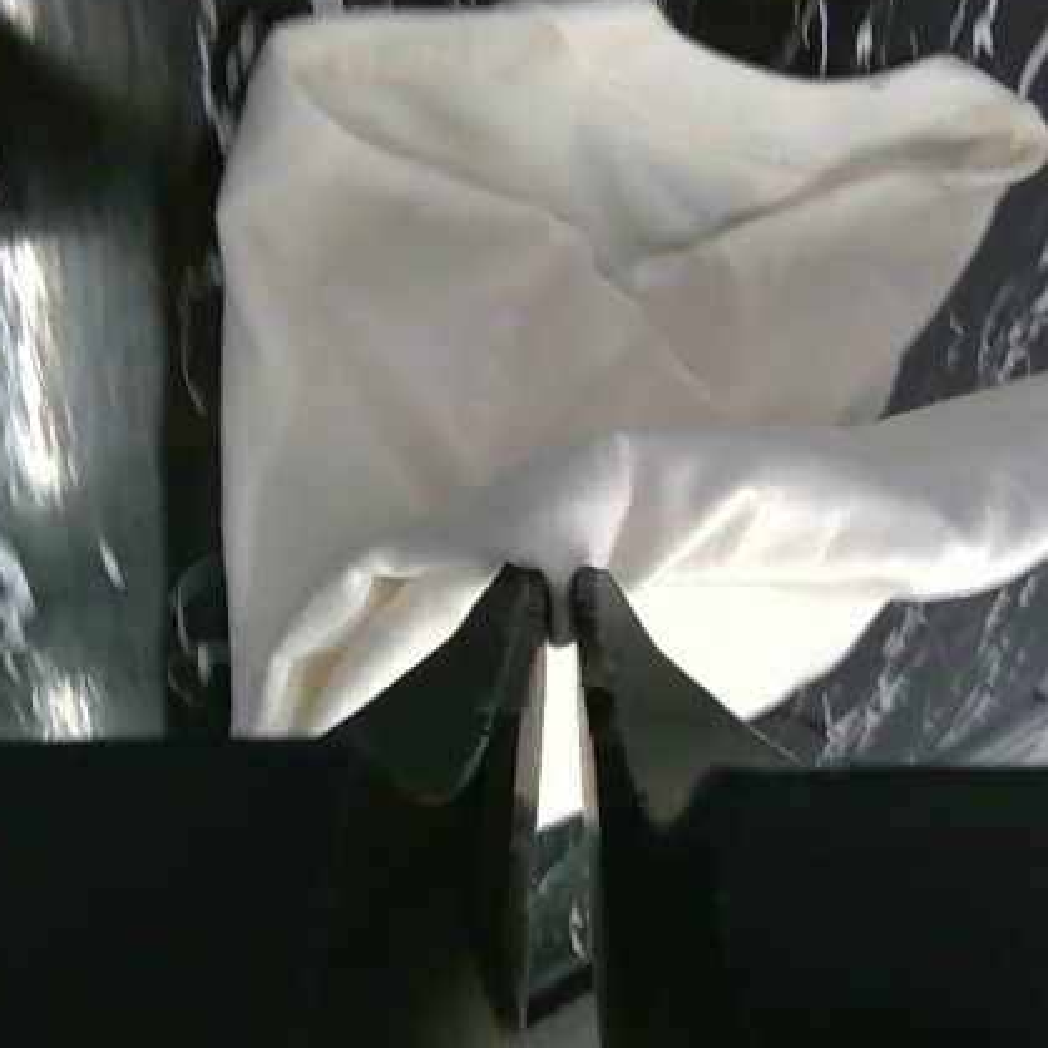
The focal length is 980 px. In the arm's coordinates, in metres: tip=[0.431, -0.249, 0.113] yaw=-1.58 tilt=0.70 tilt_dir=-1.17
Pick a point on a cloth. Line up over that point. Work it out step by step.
Cloth: at (582, 284)
Spot straight below the gripper: (317, 360)
Gap right in the picture ≈ 0.069 m
Gap up in the picture ≈ 0.000 m
Picture right, in the arm's axes = (cos(yaw), sin(yaw)) = (cos(-1.58), sin(-1.58)) = (-0.009, -1.000)
Picture up, in the arm's axes = (-sin(yaw), cos(yaw)) = (1.000, -0.009)
Move = gap right × picture right + gap up × picture up = 0.069 × (-0.009, -1.000) + 0.000 × (1.000, -0.009) = (-0.001, -0.069) m
Target = tip + move = (0.431, -0.249) + (-0.001, -0.069) = (0.430, -0.318) m
Length of the move = √((-0.001)² + (-0.069)²) = 0.069 m
Lined up to begin with (within 0.02 m)? 0.069 ≥ 0.02, so no
